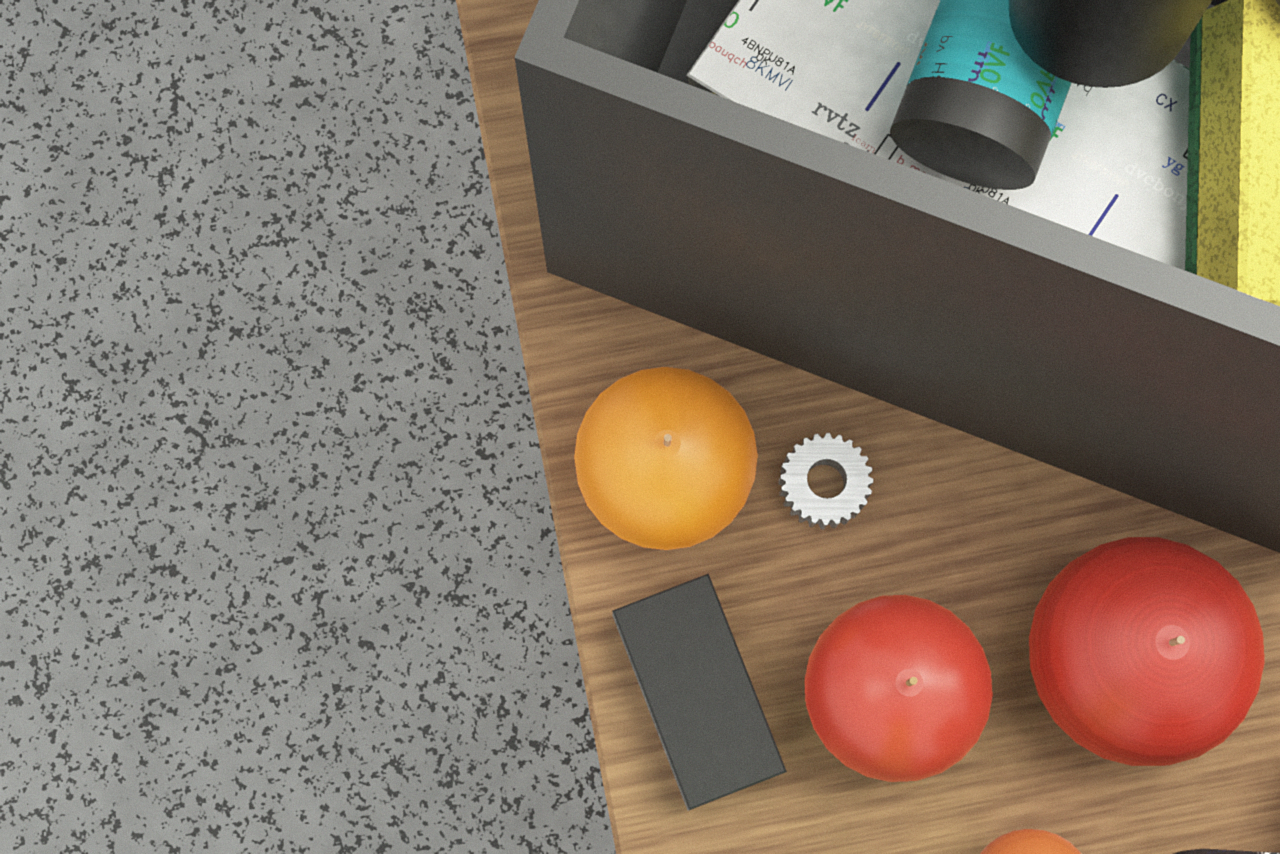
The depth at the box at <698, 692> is 71.1cm.
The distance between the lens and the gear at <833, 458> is 73.6cm.
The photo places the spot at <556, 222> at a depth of 68.9cm.
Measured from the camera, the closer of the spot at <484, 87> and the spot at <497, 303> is the spot at <484, 87>.
